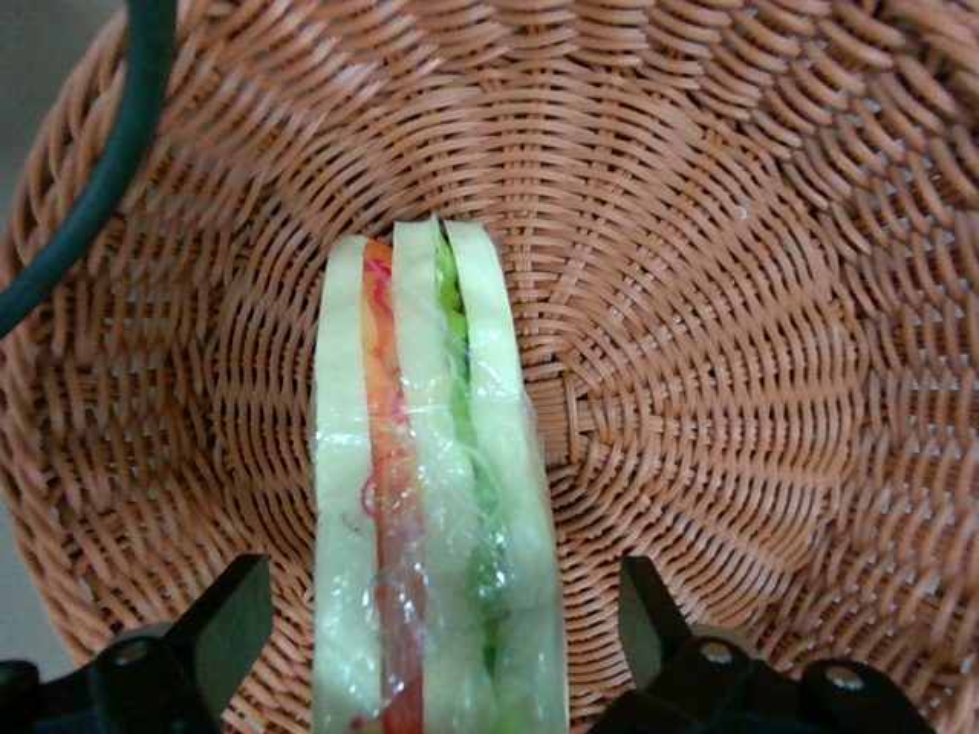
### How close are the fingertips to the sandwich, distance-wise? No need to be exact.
Distance is 46mm.

